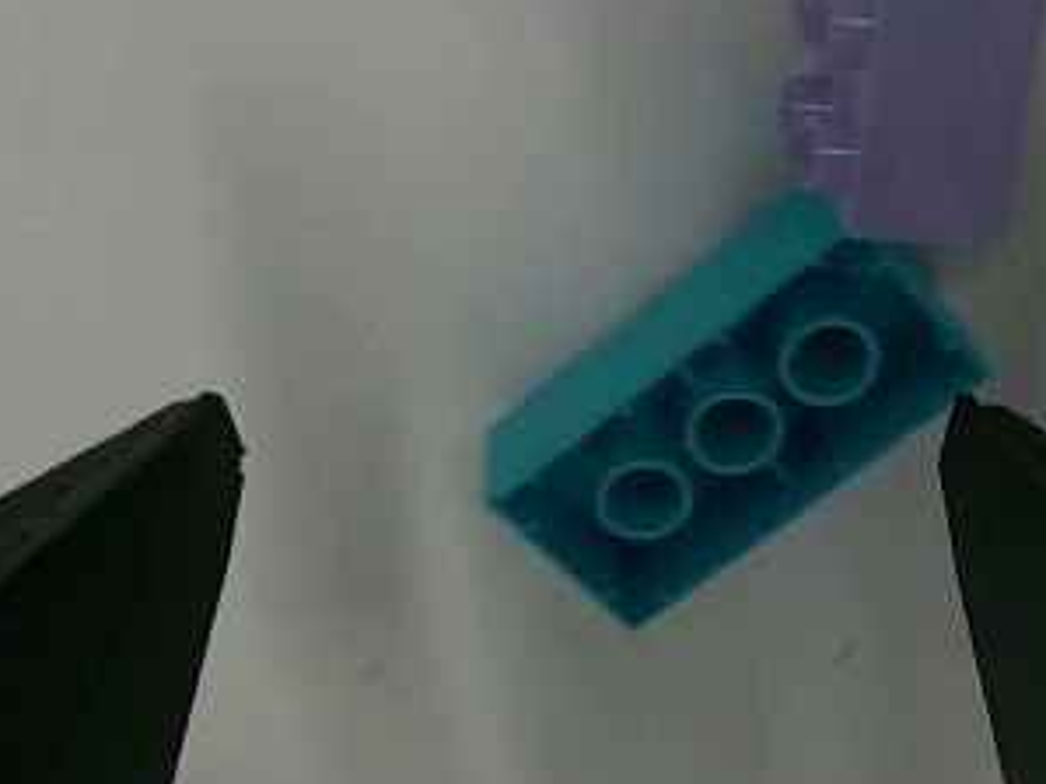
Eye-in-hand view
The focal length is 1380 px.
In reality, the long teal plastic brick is 3.5 centimeters wide.
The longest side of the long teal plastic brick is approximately 6.4 centimeters.
